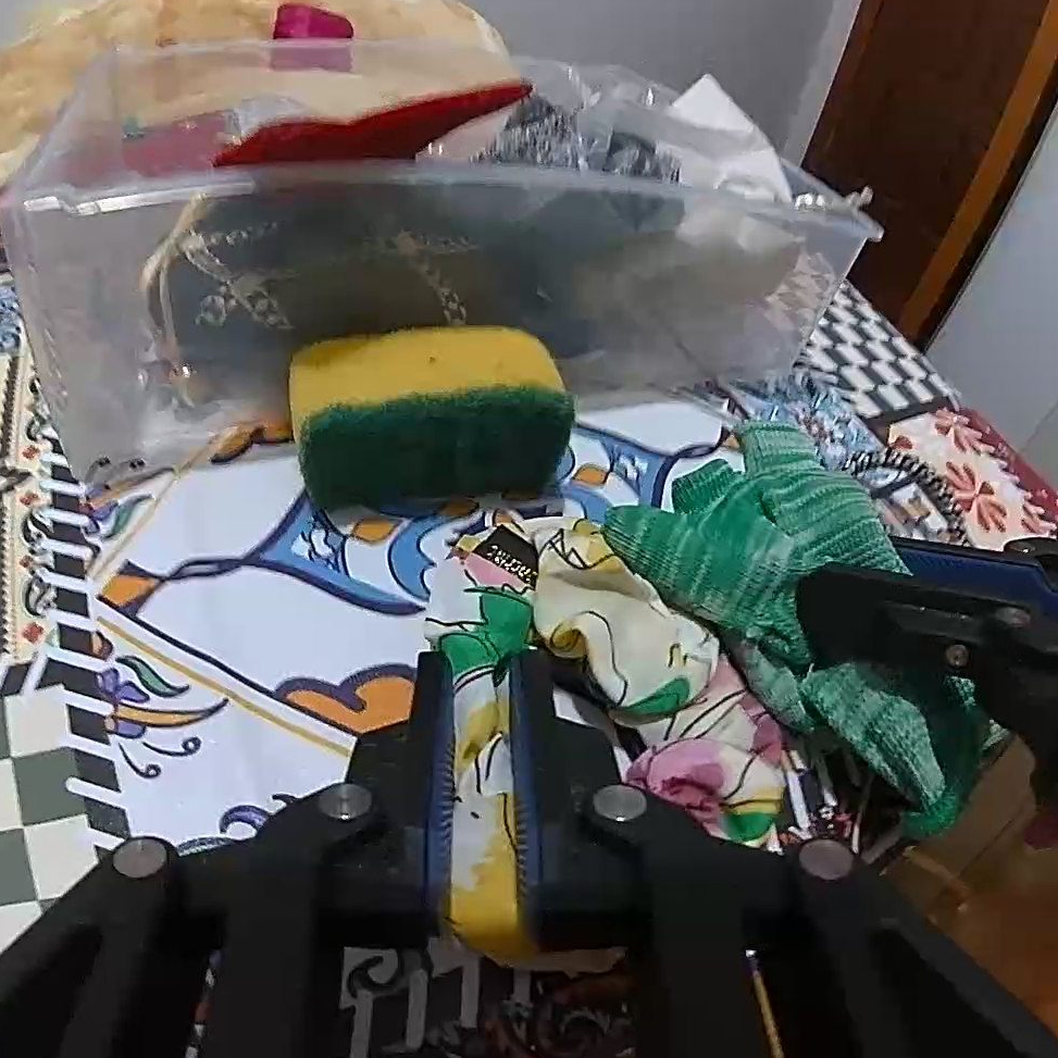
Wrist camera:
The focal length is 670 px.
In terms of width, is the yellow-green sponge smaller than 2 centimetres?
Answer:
no
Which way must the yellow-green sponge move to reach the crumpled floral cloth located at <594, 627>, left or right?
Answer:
right
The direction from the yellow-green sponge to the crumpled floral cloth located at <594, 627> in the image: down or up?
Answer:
down
